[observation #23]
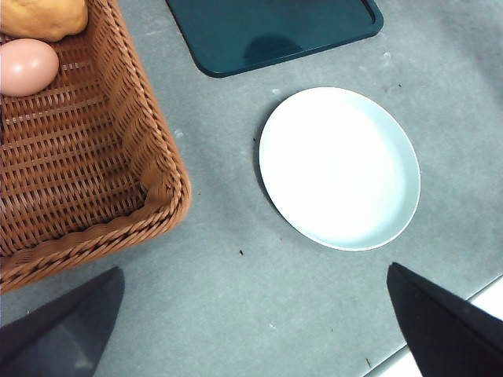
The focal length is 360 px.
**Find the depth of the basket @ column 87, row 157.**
About 330 mm

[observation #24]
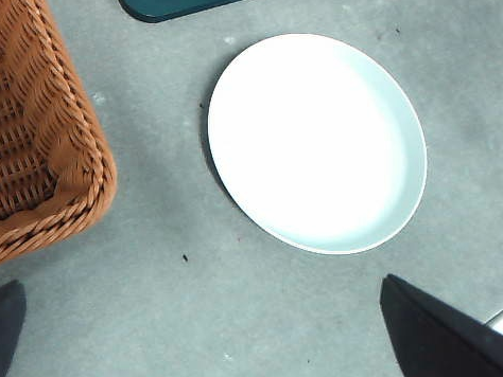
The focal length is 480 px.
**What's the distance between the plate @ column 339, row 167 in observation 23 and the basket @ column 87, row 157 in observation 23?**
About 257 mm

